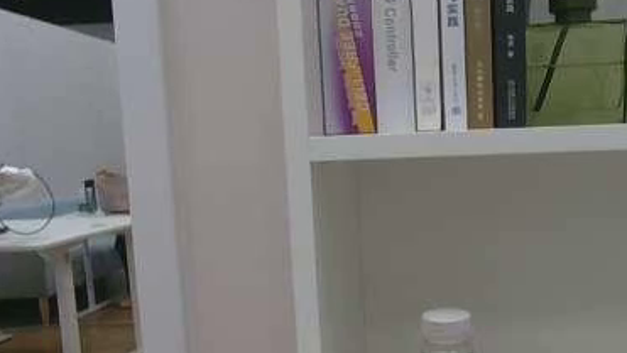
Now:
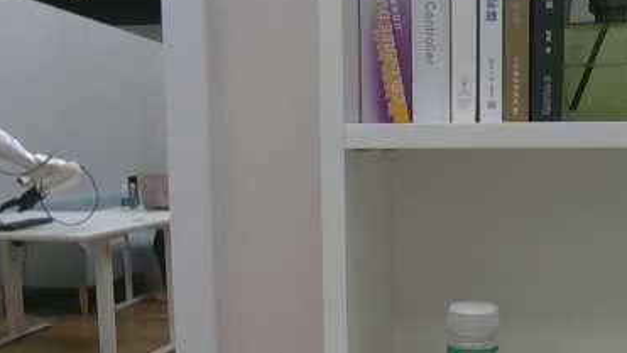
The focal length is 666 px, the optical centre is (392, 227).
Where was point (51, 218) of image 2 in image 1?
[6, 228]
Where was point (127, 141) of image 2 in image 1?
[82, 144]
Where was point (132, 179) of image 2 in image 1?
[89, 183]
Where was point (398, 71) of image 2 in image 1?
[360, 79]
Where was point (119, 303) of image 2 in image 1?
[81, 311]
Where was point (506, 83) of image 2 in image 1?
[469, 88]
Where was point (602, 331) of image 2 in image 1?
[572, 327]
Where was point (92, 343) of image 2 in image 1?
out of view
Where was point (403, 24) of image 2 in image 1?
[363, 31]
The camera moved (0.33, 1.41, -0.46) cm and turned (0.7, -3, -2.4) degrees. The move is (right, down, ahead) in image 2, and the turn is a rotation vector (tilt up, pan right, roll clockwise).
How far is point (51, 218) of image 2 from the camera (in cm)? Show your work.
In image 1: (6, 228)
Lens distortion: small
With the camera's turn undone = (6, 228) rotated by (-0.7, 3, 2.4) degrees = (51, 221)
Disparity in y = 221 - 218 = 3 px, too small to triangulate
Depth ≈ 317.6 cm
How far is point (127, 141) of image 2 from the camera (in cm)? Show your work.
In image 1: (82, 144)
Lens distortion: small
With the camera's turn undone = (82, 144) rotated by (-0.7, 3, 2.4) degrees = (127, 142)
Disparity in y = 142 - 141 = 1 px, too small to triangulate
Depth ≈ 547.2 cm
